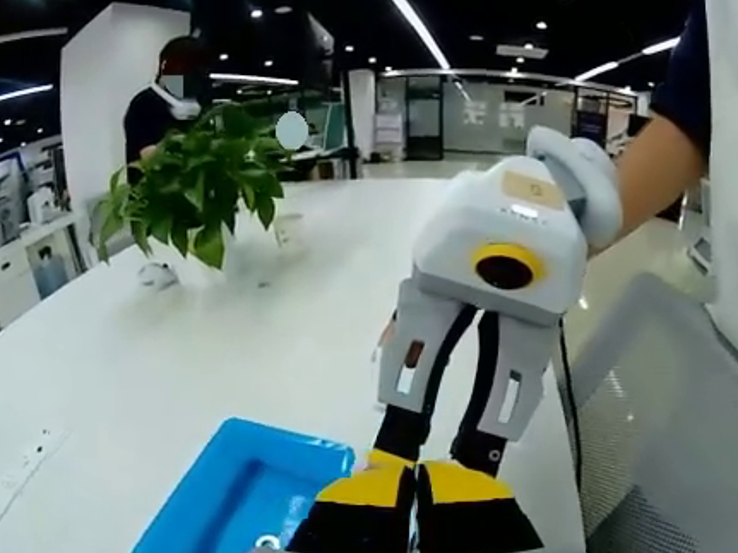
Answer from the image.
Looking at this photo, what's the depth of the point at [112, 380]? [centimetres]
40.6
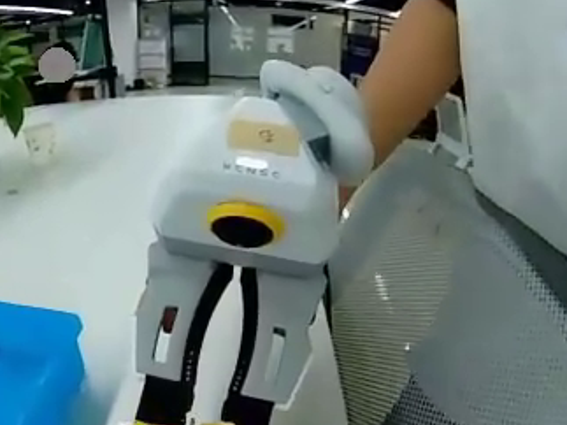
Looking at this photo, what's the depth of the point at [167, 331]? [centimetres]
15.5
